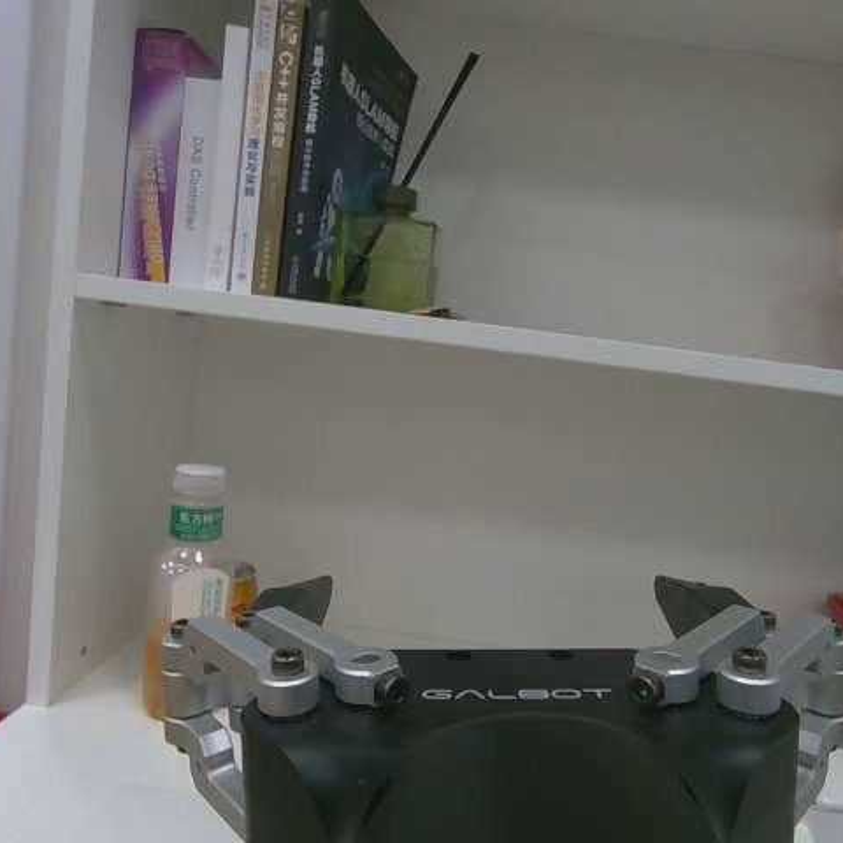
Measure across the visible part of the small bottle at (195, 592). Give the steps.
Physical span: about 6.0 cm
Edge pixels: (151, 588), (228, 595)
Span in pixels = sqrt((228 - 151)^2 + (595 - 588)^2) = 77 px
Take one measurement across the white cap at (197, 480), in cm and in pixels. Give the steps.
Physical span: about 3.9 cm
Edge pixels: (174, 480), (225, 480)
Span in pixels = 225 - 174 = 51 px
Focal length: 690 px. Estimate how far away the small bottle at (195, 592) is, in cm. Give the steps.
Distance from the camera = focal length * physical span / span in pixels = 690 * 6.0 / 77 = 53.8 cm
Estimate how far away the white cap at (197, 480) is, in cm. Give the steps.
Distance from the camera = focal length * physical span / span in pixels = 690 * 3.9 / 51 = 52.8 cm
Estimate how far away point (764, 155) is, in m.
0.72
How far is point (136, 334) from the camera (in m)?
0.62
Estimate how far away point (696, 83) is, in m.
0.72
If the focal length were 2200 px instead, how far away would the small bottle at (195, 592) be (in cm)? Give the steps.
Distance from the camera = focal length * physical span / span in pixels = 2200 * 6.0 / 77 = 171.4 cm
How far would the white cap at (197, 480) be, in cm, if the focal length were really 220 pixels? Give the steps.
Distance from the camera = focal length * physical span / span in pixels = 220 * 3.9 / 51 = 16.8 cm
